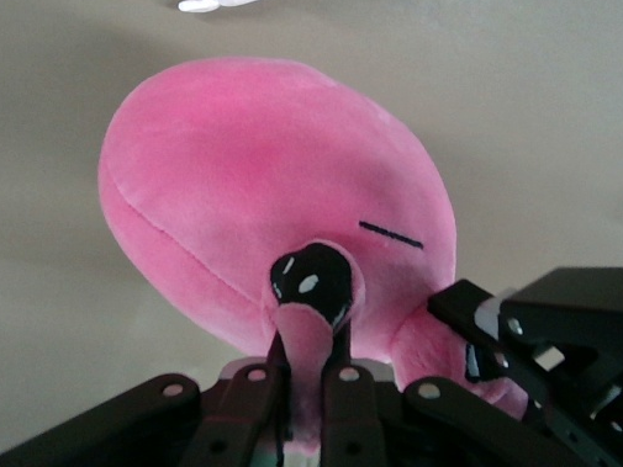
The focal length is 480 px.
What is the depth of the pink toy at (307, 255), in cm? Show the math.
Physical size ≈ 11.6 cm
Edge pixels: (176, 306), (448, 201)
Apparent size = √((448 - 176)² + (306 - 201)²) = 292 px
Depth = focal length · physical size / apparent size = 480 · 11.6 / 292 = 19.1 cm
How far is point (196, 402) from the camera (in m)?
0.110
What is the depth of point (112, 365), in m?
0.572
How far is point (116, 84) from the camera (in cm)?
44.5
